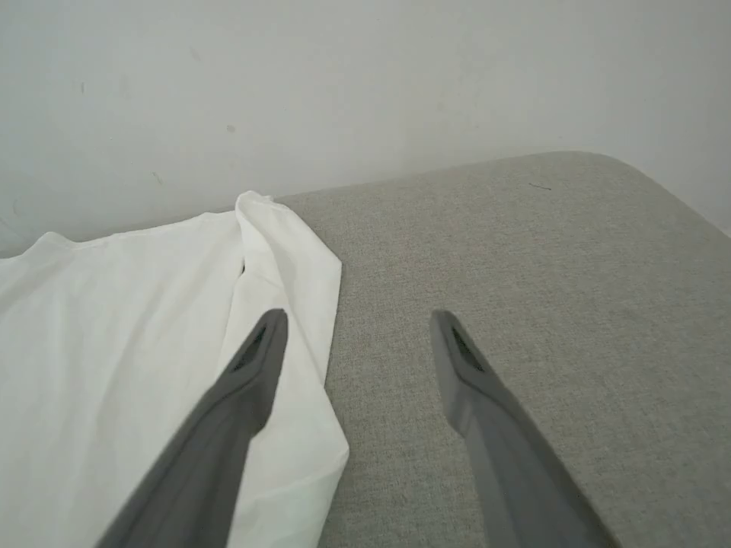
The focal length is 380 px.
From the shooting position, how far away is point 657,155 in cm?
56.0

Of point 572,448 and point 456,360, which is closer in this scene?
point 456,360

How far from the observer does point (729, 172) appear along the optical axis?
59.0 cm

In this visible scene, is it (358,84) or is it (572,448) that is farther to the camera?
(358,84)

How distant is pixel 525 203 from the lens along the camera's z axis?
333 millimetres

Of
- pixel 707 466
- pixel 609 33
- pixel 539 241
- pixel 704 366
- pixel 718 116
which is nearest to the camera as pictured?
pixel 707 466

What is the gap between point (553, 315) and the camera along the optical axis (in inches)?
9.19

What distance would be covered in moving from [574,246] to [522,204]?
0.067m

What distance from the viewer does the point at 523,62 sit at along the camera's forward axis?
0.461 metres

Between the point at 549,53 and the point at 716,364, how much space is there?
0.412m

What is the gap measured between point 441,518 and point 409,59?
0.464m

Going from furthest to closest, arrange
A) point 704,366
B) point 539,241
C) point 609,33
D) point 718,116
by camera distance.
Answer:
point 718,116, point 609,33, point 539,241, point 704,366

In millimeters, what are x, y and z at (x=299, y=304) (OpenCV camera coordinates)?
(-46, 21, 258)

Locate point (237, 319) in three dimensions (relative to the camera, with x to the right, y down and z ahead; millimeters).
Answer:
(-84, 30, 244)

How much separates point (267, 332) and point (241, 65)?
0.450m

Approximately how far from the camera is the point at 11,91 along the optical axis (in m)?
0.432

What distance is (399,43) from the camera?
43.8cm

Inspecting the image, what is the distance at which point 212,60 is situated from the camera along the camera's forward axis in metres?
0.432

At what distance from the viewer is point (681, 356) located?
206mm

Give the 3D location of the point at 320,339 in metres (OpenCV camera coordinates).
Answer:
(-0.029, 0.042, 0.235)

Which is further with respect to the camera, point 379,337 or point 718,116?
point 718,116

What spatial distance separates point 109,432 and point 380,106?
0.444 meters

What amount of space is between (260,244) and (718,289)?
0.321m
